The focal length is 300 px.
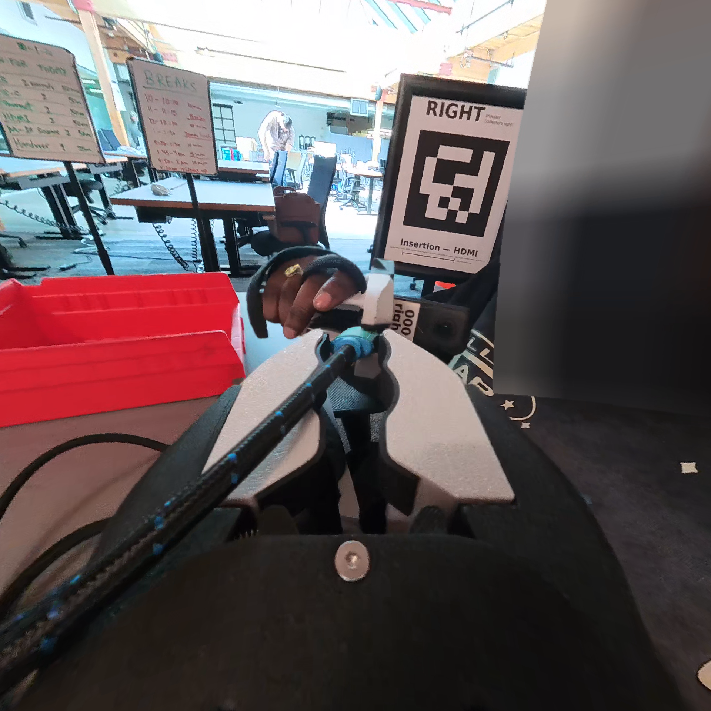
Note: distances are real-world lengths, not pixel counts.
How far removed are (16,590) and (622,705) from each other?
33.7 cm

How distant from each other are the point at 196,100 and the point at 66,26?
20.556 ft

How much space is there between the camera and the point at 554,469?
0.224 feet

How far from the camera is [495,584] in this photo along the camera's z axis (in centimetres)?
4.7

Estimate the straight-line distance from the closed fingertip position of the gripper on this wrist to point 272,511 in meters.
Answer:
0.10

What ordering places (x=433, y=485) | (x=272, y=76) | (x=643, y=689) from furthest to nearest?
(x=272, y=76), (x=433, y=485), (x=643, y=689)

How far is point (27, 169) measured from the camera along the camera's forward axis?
91.00 inches

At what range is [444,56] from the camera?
15.828 ft

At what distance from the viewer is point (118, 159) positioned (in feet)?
12.04

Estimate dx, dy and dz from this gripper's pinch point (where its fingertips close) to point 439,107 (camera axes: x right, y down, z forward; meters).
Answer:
(0.138, -0.397, 0.345)

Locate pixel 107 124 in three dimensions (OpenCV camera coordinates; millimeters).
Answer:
(-3923, -3653, 4720)

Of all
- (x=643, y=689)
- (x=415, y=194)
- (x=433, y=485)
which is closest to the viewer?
(x=643, y=689)

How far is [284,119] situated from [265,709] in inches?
212.76

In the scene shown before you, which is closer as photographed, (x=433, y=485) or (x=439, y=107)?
(x=433, y=485)

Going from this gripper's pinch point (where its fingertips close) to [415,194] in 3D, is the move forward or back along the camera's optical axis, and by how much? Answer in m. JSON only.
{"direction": "forward", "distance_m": 0.394}

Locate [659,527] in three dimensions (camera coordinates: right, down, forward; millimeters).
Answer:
(166, 94, 162)

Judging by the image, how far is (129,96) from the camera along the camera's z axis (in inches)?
194.88

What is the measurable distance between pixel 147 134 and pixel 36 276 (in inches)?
89.58

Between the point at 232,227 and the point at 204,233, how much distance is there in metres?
1.24

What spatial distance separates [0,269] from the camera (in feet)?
7.87

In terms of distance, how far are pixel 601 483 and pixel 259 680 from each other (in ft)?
0.74

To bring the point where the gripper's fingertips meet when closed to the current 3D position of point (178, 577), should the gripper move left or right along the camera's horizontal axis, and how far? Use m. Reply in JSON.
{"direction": "left", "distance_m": 0.028}

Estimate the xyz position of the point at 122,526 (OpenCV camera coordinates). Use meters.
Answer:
(-0.046, 0.033, 0.058)

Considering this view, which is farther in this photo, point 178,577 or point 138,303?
point 138,303

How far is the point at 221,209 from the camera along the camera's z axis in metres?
1.54

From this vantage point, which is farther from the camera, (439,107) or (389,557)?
(439,107)

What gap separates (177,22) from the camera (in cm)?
423.4
